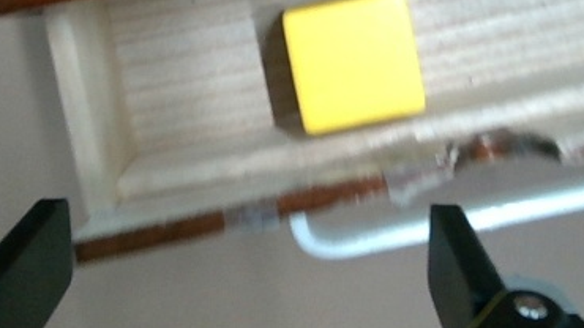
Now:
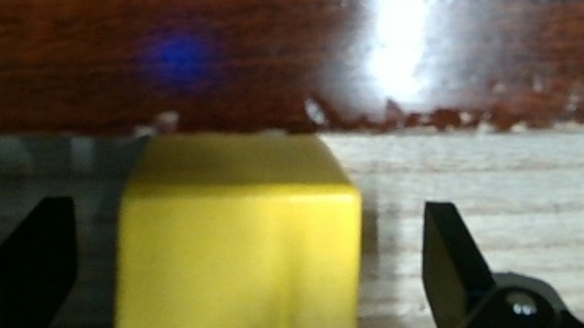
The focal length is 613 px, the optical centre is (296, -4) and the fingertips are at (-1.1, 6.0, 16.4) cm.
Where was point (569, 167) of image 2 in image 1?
out of view
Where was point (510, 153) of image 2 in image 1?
out of view
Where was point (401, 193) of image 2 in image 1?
[441, 15]
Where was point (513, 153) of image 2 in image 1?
out of view
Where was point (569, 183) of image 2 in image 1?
out of view
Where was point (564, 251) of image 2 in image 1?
[555, 31]
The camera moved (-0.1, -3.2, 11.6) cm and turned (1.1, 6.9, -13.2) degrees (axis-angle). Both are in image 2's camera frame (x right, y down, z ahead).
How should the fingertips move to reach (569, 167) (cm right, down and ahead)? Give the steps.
Match in image 1: out of view, so can't triangulate
Depth by eye ~ 18.3 cm
Right of the camera = (x - centre x) * depth / focal length = (569 - 296) * 18.3 / 613 = 8.1 cm
Down from the camera = (y - centre y) * depth / focal length = (167 - (-4)) * 18.3 / 613 = 5.1 cm
Offset = (right, down, depth) - fingertips = (8.1, 5.1, 18.3) - (-1.1, 6.0, 16.4) = (9.2, -0.9, 1.9) cm
Between the fingers? no
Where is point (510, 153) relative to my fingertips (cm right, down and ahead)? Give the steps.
Match in image 1: out of view, so can't triangulate
Depth by eye ~ 18.1 cm
Right of the camera = (x - centre x) * depth / focal length = (510 - 296) * 18.1 / 613 = 6.3 cm
Down from the camera = (y - centre y) * depth / focal length = (153 - (-4)) * 18.1 / 613 = 4.6 cm
Offset = (right, down, depth) - fingertips = (6.3, 4.6, 18.1) - (-1.1, 6.0, 16.4) = (7.4, -1.4, 1.7) cm
Between the fingers? no
